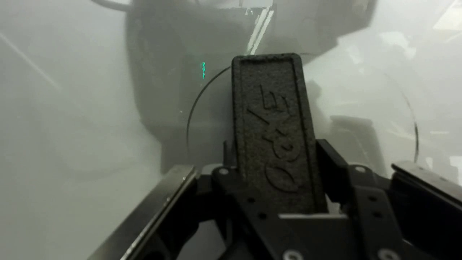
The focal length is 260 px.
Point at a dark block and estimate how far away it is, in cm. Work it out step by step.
Location: (270, 108)
Endpoints: (234, 142), (313, 129)
Span in pixels = √((313 − 234)² + (142 − 129)²) = 80 px
Real span ≈ 4.5 cm
Depth = focal length × real span ÷ span in pixels = 260 × 4.5 ÷ 80 = 14.6 cm
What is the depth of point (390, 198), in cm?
11.6
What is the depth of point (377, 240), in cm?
7.4
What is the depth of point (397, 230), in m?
0.080
